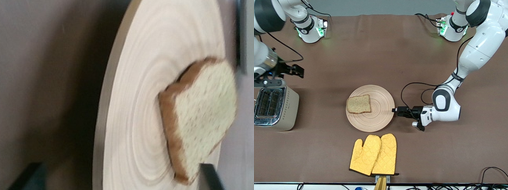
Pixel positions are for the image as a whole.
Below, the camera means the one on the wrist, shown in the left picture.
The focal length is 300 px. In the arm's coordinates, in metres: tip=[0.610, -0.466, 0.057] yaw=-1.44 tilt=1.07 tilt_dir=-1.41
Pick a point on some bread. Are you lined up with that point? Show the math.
Bread: pixel (201, 114)
Spot straight below the gripper: (98, 179)
Gap right in the image: about 0.208 m
Gap up in the image: about -0.002 m
Image right, in the arm's axes = (cos(yaw), sin(yaw)) = (cos(-1.44), sin(-1.44)) = (0.130, -0.991)
Image up, in the arm's axes = (-sin(yaw), cos(yaw)) = (0.991, 0.130)
Move = gap right * image right + gap up * image up = 0.208 * (0.130, -0.991) + (-0.002) * (0.991, 0.130) = (0.025, -0.206) m
New position = tip + move = (0.610, -0.466) + (0.025, -0.206) = (0.635, -0.672) m
Length of the move = sqrt(0.025^2 + (-0.206)^2) = 0.208 m
Lined up (within 0.02 m)? 0.208 >= 0.02, so no
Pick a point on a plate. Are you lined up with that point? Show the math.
Plate: pixel (138, 114)
Spot straight below the gripper: (98, 179)
Gap right in the image: about 0.104 m
Gap up in the image: about 0.016 m
Image right, in the arm's axes = (cos(yaw), sin(yaw)) = (cos(-1.44), sin(-1.44)) = (0.130, -0.991)
Image up, in the arm's axes = (-sin(yaw), cos(yaw)) = (0.991, 0.130)
Move = gap right * image right + gap up * image up = 0.104 * (0.130, -0.991) + 0.016 * (0.991, 0.130) = (0.029, -0.101) m
New position = tip + move = (0.610, -0.466) + (0.029, -0.101) = (0.639, -0.567) m
Length of the move = sqrt(0.029^2 + (-0.101)^2) = 0.105 m
Lined up (within 0.02 m)? 0.105 >= 0.02, so no
